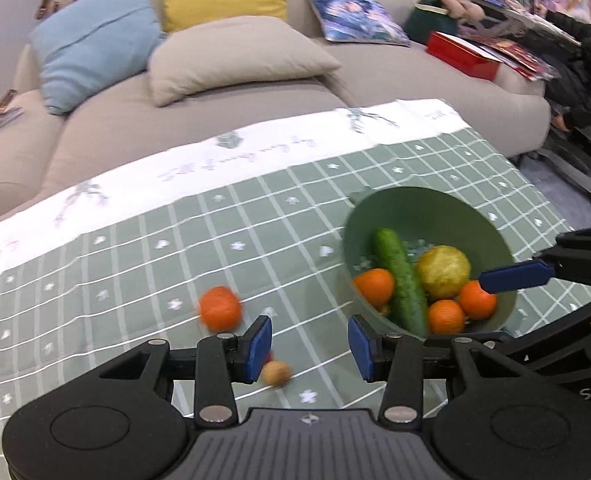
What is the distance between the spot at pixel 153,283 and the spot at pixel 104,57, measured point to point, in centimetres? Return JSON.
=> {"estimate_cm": 81.1}
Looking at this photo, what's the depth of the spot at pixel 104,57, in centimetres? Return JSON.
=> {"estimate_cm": 70.4}
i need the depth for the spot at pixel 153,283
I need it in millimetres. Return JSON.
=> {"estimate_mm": 356}
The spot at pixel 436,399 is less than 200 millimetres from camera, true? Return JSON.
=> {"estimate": false}
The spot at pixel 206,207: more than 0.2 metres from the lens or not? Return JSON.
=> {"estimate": true}
